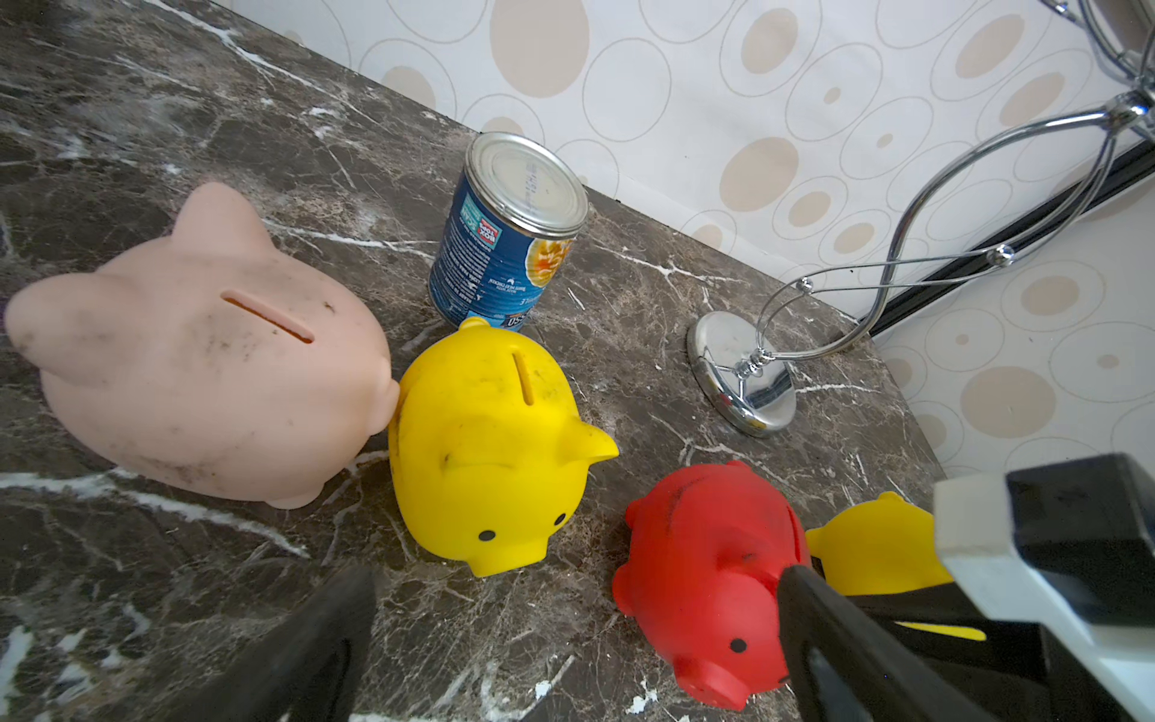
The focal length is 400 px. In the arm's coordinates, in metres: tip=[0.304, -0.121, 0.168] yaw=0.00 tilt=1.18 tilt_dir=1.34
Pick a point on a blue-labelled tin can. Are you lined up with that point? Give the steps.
Blue-labelled tin can: at (506, 239)
Going straight down, the gripper lands at: (420, 644)
Gap right in the image ≈ -0.011 m, after correcting for the viewing angle (in raw pixels, the point is right of the landing spot)
Gap up in the image ≈ 0.186 m
Image right, in the arm's axes = (cos(yaw), sin(yaw)) = (cos(0.00), sin(0.00)) = (1.000, 0.000)
Image up, in the arm's axes = (-sin(yaw), cos(yaw)) = (0.000, 1.000)
Move = gap right · image right + gap up · image up = -0.011 · (1.000, 0.000) + 0.186 · (0.000, 1.000) = (-0.011, 0.186) m
Target = tip + move = (0.304, -0.121) + (-0.011, 0.186) = (0.293, 0.065) m
Distance to move = √((-0.011)² + 0.186²) = 0.186 m
Lined up (within 0.02 m)? 0.186 ≥ 0.02, so no
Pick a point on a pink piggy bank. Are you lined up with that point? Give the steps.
Pink piggy bank: at (206, 362)
Going straight down, the gripper lands at: (420, 644)
Gap right in the image ≈ -0.107 m
Gap up in the image ≈ 0.066 m
Image right, in the arm's axes = (cos(yaw), sin(yaw)) = (cos(0.00), sin(0.00)) = (1.000, 0.000)
Image up, in the arm's axes = (-sin(yaw), cos(yaw)) = (0.000, 1.000)
Move = gap right · image right + gap up · image up = -0.107 · (1.000, 0.000) + 0.066 · (0.000, 1.000) = (-0.107, 0.066) m
Target = tip + move = (0.304, -0.121) + (-0.107, 0.066) = (0.197, -0.055) m
Distance to move = √((-0.107)² + 0.066²) = 0.126 m
Lined up (within 0.02 m)? 0.126 ≥ 0.02, so no
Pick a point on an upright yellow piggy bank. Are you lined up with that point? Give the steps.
Upright yellow piggy bank: at (494, 437)
Going straight down, the gripper lands at: (420, 644)
Gap right in the image ≈ -0.006 m, after correcting for the viewing angle (in raw pixels, the point is right of the landing spot)
Gap up in the image ≈ 0.061 m
Image right, in the arm's axes = (cos(yaw), sin(yaw)) = (cos(0.00), sin(0.00)) = (1.000, 0.000)
Image up, in the arm's axes = (-sin(yaw), cos(yaw)) = (0.000, 1.000)
Move = gap right · image right + gap up · image up = -0.006 · (1.000, 0.000) + 0.061 · (0.000, 1.000) = (-0.006, 0.061) m
Target = tip + move = (0.304, -0.121) + (-0.006, 0.061) = (0.298, -0.060) m
Distance to move = √((-0.006)² + 0.061²) = 0.061 m
Lined up (within 0.02 m)? 0.061 ≥ 0.02, so no
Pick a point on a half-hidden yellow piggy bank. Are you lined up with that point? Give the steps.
Half-hidden yellow piggy bank: at (876, 549)
Going straight down, the gripper lands at: (420, 644)
Gap right in the image ≈ 0.327 m
Gap up in the image ≈ 0.065 m
Image right, in the arm's axes = (cos(yaw), sin(yaw)) = (cos(0.00), sin(0.00)) = (1.000, 0.000)
Image up, in the arm's axes = (-sin(yaw), cos(yaw)) = (0.000, 1.000)
Move = gap right · image right + gap up · image up = 0.327 · (1.000, 0.000) + 0.065 · (0.000, 1.000) = (0.327, 0.065) m
Target = tip + move = (0.304, -0.121) + (0.327, 0.065) = (0.631, -0.056) m
Distance to move = √(0.327² + 0.065²) = 0.333 m
Lined up (within 0.02 m)? 0.333 ≥ 0.02, so no
